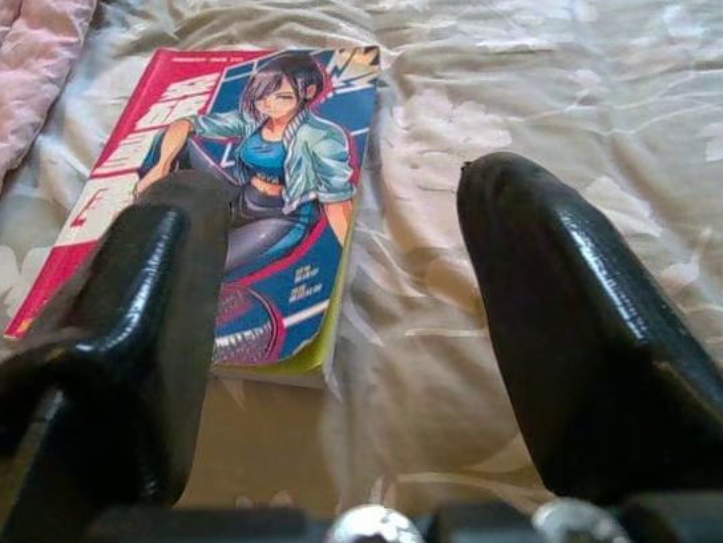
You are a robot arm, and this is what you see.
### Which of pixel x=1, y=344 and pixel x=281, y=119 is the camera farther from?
pixel x=281, y=119

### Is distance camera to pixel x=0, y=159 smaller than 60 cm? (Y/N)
Y

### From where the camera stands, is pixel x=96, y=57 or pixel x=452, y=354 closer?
pixel x=452, y=354

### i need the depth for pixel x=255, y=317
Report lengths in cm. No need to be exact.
22

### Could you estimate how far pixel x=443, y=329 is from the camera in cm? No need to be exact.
24

